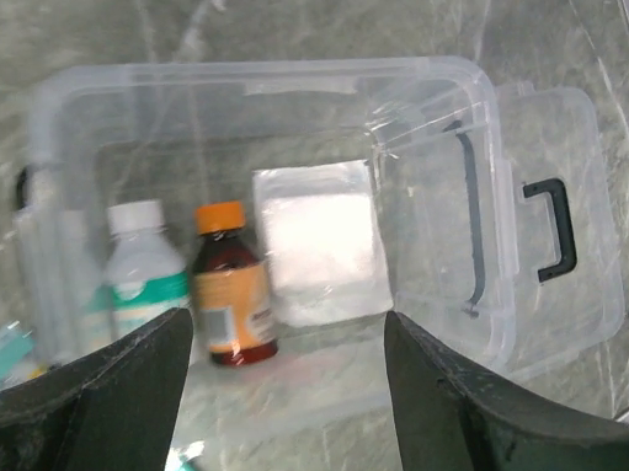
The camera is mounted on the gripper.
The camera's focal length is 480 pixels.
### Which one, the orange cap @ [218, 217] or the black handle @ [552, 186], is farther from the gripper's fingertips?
black handle

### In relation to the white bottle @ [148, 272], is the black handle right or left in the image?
right

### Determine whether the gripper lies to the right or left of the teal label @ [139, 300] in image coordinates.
right

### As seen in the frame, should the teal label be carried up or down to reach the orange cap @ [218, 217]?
up

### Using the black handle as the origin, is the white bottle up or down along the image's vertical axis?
down

